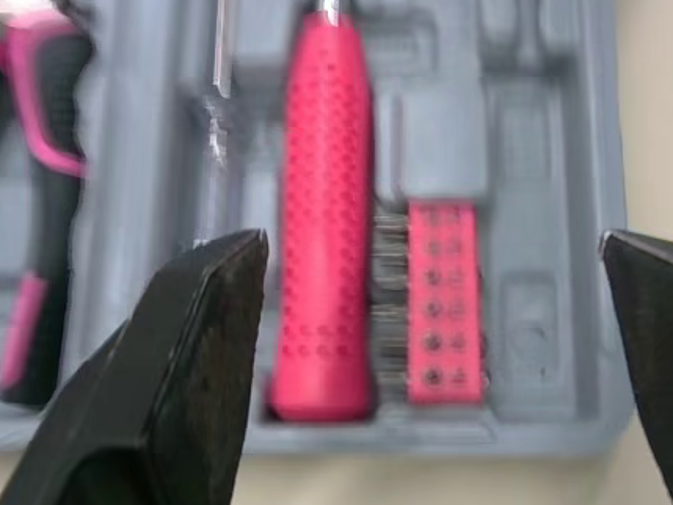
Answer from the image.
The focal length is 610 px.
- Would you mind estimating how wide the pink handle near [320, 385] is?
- 2 cm
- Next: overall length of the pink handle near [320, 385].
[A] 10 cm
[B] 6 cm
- A
